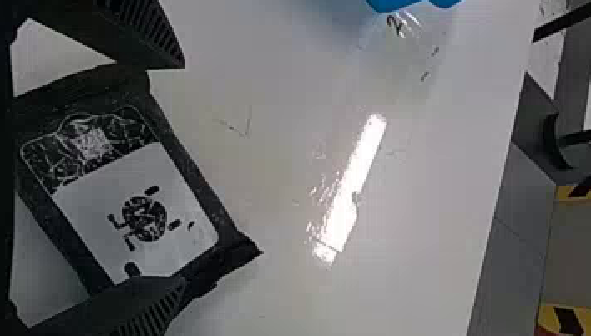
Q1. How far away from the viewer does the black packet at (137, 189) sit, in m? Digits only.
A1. 0.193

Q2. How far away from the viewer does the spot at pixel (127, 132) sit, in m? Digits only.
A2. 0.198

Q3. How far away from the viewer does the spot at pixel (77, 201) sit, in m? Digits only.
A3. 0.181

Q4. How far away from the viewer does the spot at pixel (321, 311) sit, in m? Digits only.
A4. 0.254

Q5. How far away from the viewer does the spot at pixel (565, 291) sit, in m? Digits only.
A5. 1.490

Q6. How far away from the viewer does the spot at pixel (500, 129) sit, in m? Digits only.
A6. 0.381

